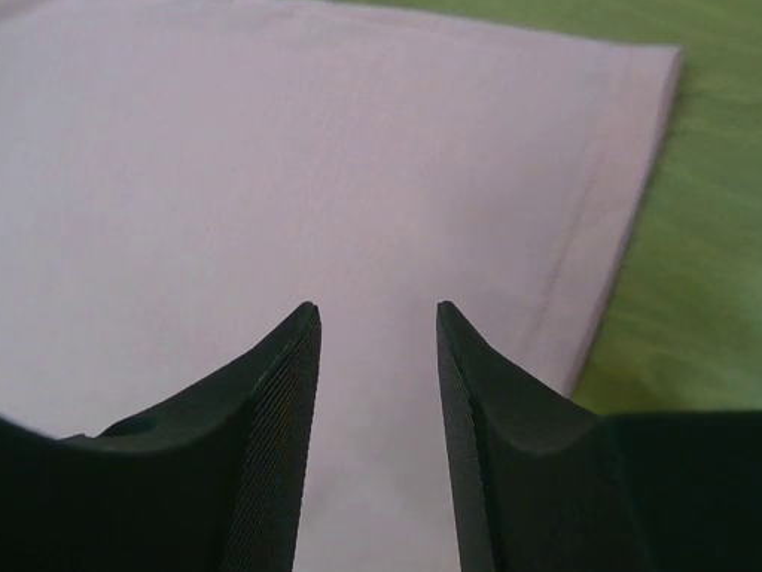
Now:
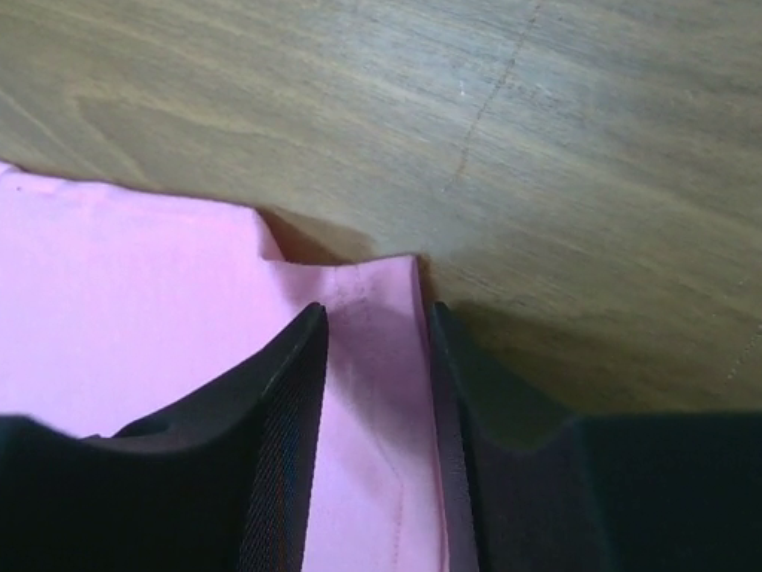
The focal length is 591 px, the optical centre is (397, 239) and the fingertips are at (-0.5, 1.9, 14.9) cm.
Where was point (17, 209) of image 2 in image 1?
[215, 27]
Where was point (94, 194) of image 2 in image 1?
[304, 10]
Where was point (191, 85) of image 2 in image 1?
out of view
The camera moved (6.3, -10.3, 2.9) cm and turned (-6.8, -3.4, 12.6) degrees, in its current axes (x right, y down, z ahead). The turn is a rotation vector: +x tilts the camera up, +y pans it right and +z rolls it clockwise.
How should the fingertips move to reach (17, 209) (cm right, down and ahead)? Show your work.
Same point in image 1: (215, 27)
Lens distortion: small
Corrected for the turn = (215, 27) rotated by (6.8, 3.4, -12.6) degrees = (195, -7)
Disparity in y = -7 - 209 = -216 px
Pixels from centre = -7 - 239 = -246 px
Depth = (focal length × move down - pixels from centre × move ahead) / disparity = (591 × (-10.3) - (-246) × 2.9) / (-216) = (-6087.3 - (-713.4)) / (-216) = -5373.9 / (-216) = 24.9 cm
Right of the camera ≈ -16.3 cm
Down from the camera ≈ -1.3 cm
Offset = (right, down, depth) - fingertips = (-16.3, -1.3, 24.9) - (-0.5, 1.9, 14.9) = (-15.8, -3.2, 10.0) cm
Between the fingers? no
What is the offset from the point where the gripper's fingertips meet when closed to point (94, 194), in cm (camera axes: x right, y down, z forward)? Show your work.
Same point in image 1: (304, 10)
Lens distortion: small
Corrected for the turn = (304, 10) rotated by (6.8, 3.4, -12.6) degrees = (278, -48)
Disparity in y = -48 - 194 = -242 px
Pixels from centre = -48 - 239 = -287 px
Depth = (focal length × move down - pixels from centre × move ahead) / disparity = (591 × (-10.3) - (-287) × 2.9) / (-242) = (-6087.3 - (-832.3)) / (-242) = -5255 / (-242) = 21.7 cm
Right of the camera = (x - centre x) × depth / focal length = (94 - 397) × 21.7 / 591 = -11.1 cm
Down from the camera = (y - centre y) × depth / focal length = (194 - 239) × 21.7 / 591 = -1.7 cm
Offset = (right, down, depth) - fingertips = (-11.1, -1.7, 21.7) - (-0.5, 1.9, 14.9) = (-10.6, -3.6, 6.8) cm
Between the fingers? no
